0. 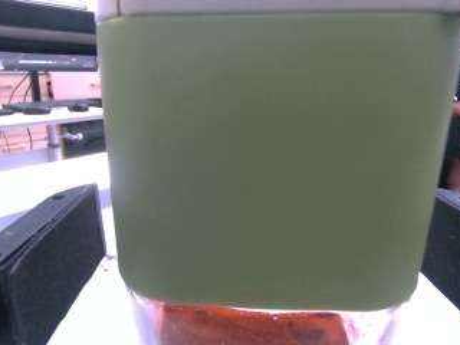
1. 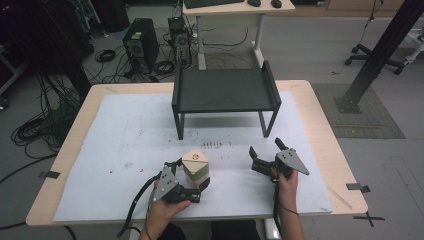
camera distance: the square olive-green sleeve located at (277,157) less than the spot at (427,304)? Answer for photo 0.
Yes
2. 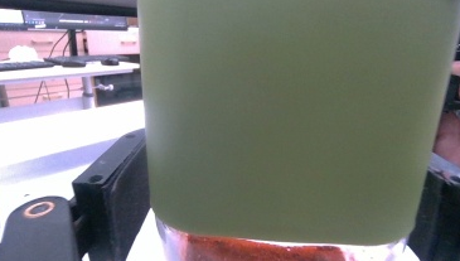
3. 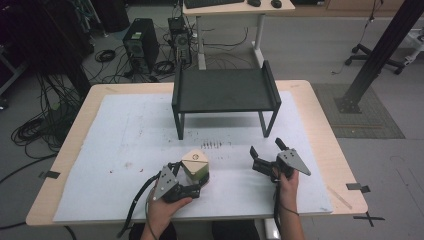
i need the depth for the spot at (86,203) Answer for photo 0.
3.2 in
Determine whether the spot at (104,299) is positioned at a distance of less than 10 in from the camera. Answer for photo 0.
Yes
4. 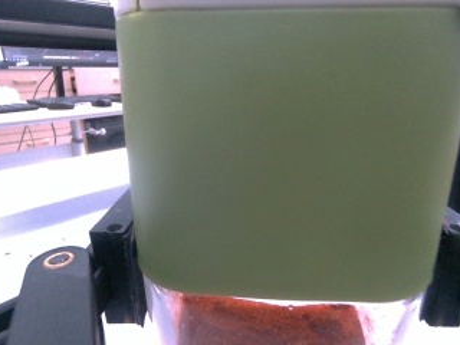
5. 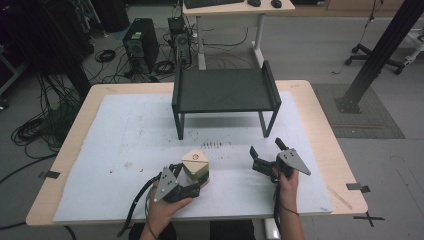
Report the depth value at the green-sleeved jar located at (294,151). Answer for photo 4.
1.6 in
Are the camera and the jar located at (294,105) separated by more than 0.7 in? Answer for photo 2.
Yes
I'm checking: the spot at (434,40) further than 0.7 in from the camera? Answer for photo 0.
Yes
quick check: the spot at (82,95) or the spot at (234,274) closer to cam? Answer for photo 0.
The spot at (234,274)
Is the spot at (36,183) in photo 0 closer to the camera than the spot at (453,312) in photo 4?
No
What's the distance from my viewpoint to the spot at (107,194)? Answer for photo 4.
11.8 in
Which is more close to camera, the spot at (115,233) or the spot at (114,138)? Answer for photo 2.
The spot at (115,233)
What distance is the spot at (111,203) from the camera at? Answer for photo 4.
11.1 in
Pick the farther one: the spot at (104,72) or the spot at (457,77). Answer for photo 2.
The spot at (104,72)
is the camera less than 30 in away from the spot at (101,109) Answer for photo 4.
No
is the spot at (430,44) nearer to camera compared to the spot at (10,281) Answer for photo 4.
Yes
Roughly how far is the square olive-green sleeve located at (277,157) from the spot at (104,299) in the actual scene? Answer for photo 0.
6.0 in
